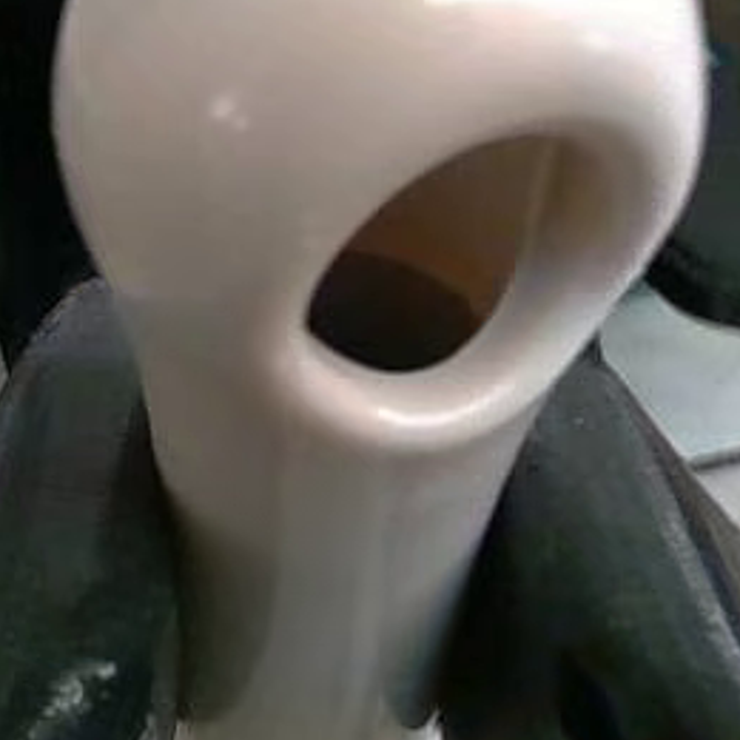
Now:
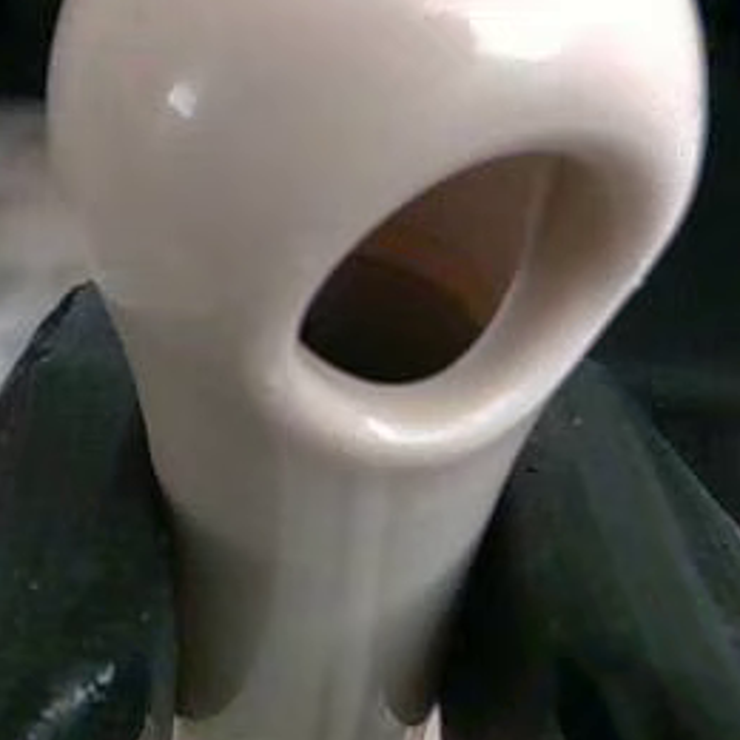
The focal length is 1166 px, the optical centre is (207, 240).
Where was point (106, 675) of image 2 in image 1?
on the gripper
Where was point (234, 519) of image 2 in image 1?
on the gripper
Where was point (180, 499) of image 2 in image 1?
on the gripper
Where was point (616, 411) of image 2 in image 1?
on the gripper
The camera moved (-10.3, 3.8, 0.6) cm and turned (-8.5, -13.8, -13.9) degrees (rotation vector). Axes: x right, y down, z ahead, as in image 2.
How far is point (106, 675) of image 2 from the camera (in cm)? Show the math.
In image 1: it moves with the camera, so can't triangulate
Depth by eye ≈ 6.0 cm
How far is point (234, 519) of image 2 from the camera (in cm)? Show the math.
In image 1: it moves with the camera, so can't triangulate
Depth by eye ≈ 6.2 cm
